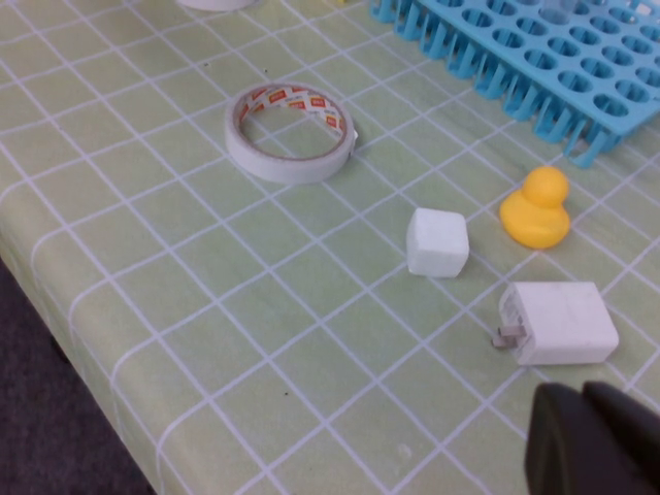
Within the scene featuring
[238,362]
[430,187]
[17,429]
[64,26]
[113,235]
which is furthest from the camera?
[17,429]

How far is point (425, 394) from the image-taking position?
36.0 cm

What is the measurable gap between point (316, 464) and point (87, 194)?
23.1 cm

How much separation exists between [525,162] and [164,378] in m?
0.330

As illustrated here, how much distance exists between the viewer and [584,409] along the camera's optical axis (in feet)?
0.327

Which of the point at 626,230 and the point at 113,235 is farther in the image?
the point at 626,230

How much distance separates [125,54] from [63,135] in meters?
0.104

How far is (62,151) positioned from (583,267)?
0.373 meters

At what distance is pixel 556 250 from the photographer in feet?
1.476

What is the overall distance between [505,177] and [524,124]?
0.074 meters

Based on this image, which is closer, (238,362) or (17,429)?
(238,362)

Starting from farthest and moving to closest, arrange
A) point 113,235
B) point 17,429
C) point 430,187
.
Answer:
1. point 17,429
2. point 430,187
3. point 113,235

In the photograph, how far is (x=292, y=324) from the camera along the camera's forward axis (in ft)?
1.234

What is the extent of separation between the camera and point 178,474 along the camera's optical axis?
0.326 m

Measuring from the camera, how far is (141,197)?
1.377ft

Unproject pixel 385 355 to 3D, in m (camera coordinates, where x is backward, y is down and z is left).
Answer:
(-0.373, 0.059, -0.037)

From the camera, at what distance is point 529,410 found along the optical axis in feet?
1.195

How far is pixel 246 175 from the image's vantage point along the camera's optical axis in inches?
17.56

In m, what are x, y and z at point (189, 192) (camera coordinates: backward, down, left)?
(-0.428, -0.044, 0.092)

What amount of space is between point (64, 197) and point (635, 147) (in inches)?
18.11

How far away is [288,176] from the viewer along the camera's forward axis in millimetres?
442

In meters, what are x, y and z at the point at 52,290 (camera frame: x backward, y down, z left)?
(-0.378, 0.020, 0.163)

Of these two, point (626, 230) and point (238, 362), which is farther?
point (626, 230)
